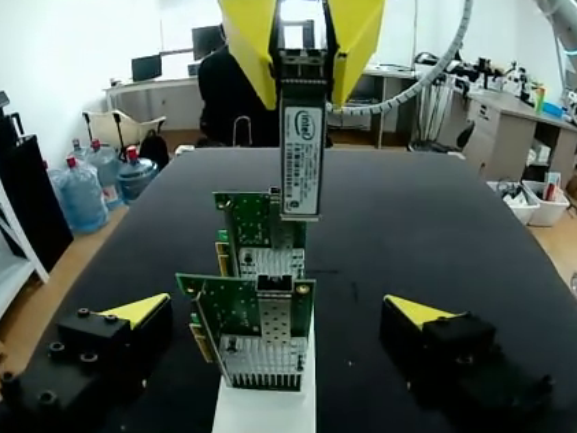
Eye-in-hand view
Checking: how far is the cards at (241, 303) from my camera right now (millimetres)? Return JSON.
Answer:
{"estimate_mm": 138}
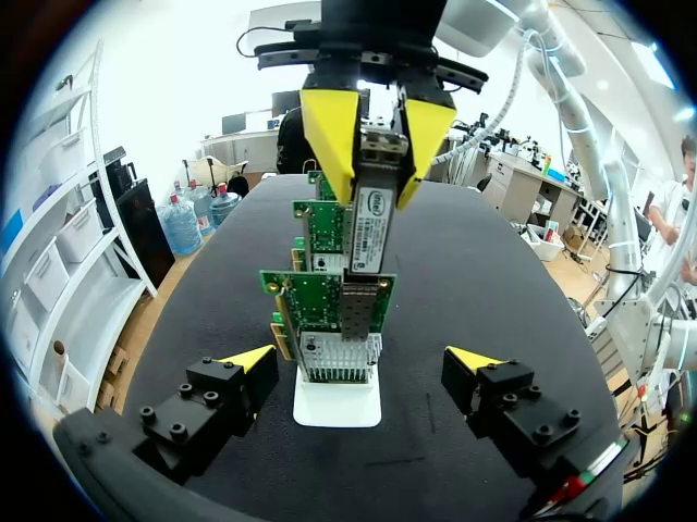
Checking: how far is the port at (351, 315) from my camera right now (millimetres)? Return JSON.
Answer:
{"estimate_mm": 111}
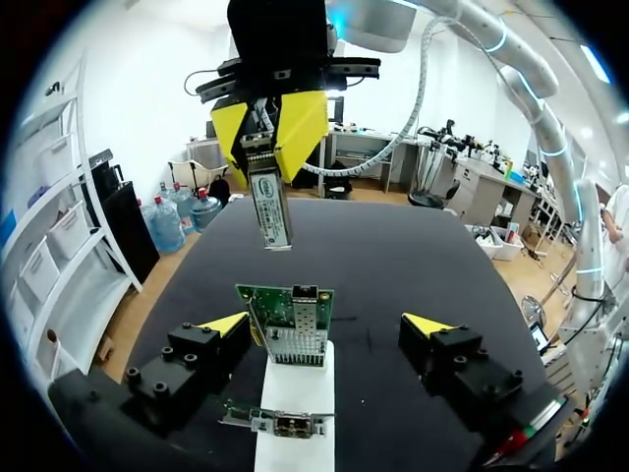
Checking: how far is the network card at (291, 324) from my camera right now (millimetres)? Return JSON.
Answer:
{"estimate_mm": 151}
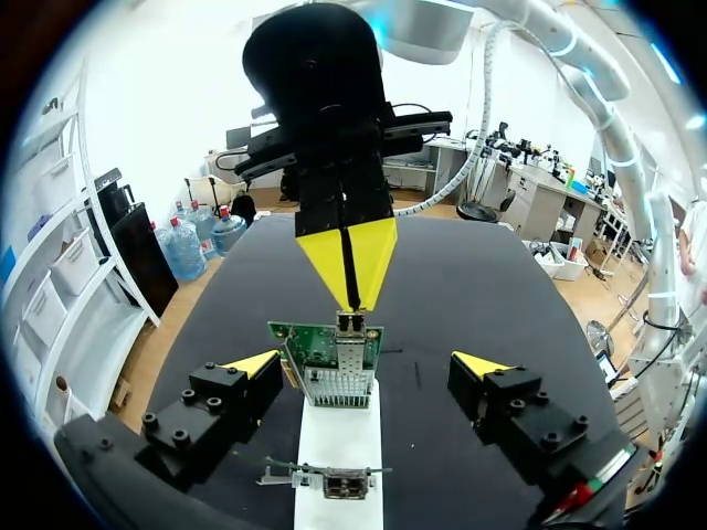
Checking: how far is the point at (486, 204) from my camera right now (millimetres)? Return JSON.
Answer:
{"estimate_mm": 2027}
